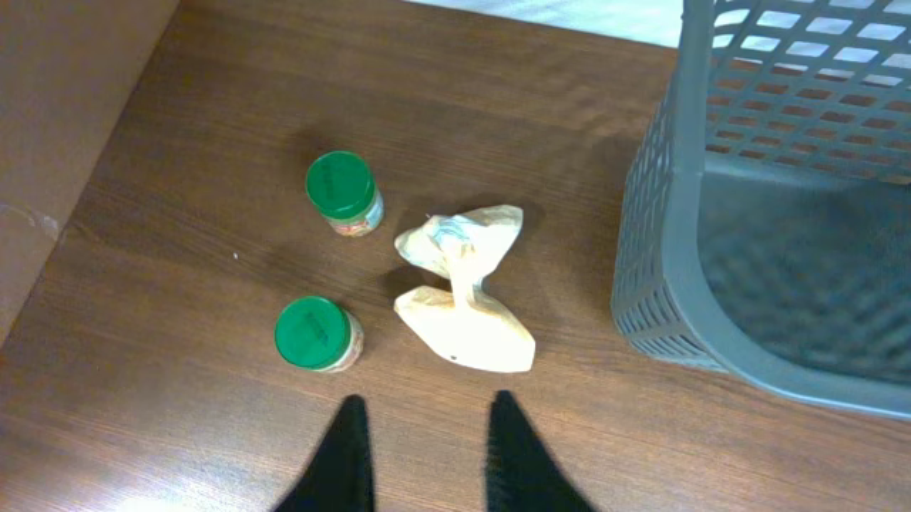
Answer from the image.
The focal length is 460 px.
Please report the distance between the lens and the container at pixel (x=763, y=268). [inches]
That's 18.9 in.
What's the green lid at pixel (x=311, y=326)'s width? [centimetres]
Somewhere near 6.7 cm.
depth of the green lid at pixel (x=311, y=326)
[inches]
It's 16.6 in away.
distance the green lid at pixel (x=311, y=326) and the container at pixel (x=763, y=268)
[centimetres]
That's roughly 46.1 cm.
